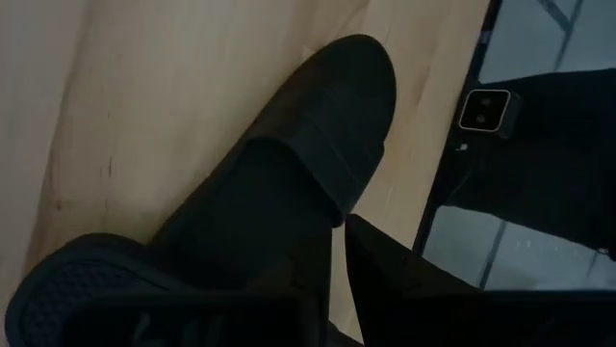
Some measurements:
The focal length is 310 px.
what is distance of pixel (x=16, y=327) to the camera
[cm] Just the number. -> 15.8
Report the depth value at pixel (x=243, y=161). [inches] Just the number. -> 8.3
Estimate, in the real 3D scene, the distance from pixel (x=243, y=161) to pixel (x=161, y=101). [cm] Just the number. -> 6.7
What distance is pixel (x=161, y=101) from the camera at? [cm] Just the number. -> 20.4
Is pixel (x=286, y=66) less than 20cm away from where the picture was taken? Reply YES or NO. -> NO.
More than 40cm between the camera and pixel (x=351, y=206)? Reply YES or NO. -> NO.
